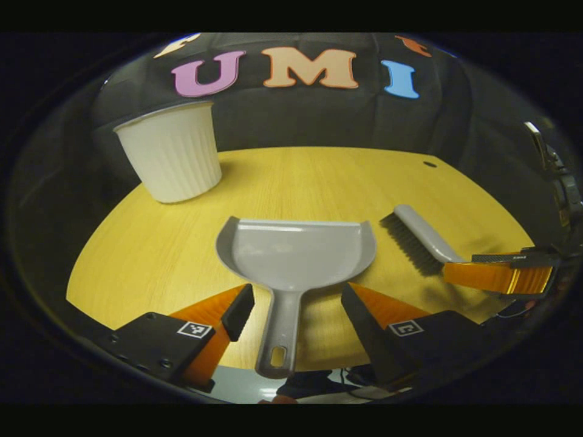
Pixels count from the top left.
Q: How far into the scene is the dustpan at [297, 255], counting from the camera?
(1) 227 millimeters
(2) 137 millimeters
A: 1
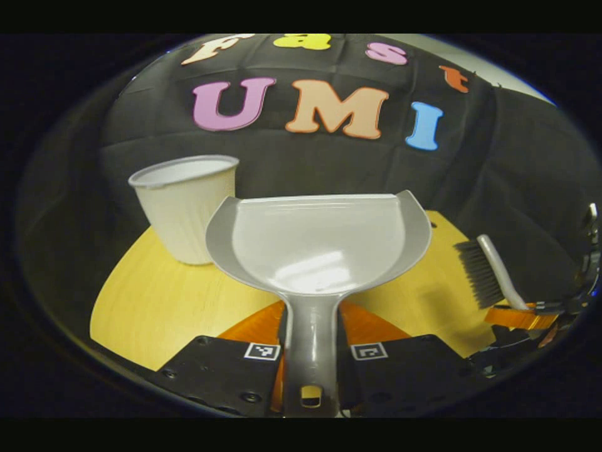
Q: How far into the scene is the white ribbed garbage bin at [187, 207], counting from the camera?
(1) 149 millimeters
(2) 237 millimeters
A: 2
